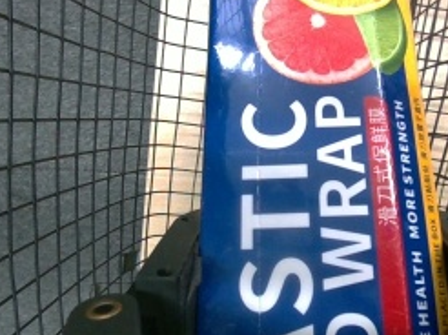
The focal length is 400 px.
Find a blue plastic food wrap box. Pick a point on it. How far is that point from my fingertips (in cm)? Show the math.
Where the fingertips would meet: pixel (308, 237), depth ≈ 11.4 cm
Blue plastic food wrap box: pixel (317, 219), depth ≈ 7.6 cm
Ahead = object depth - fingertip depth = 7.6 - 11.4 = -3.8 cm
Right of the fingertips ≈ -0.1 cm
Down from the fingertips ≈ -0.6 cm
Straight-line distance = √(ahead² + right² + down²) = √((-3.8)² + (-0.1)² + (-0.6)²) = 3.8 cm
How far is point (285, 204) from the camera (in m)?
0.077
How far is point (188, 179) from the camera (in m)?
0.268
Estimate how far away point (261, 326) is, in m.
0.072
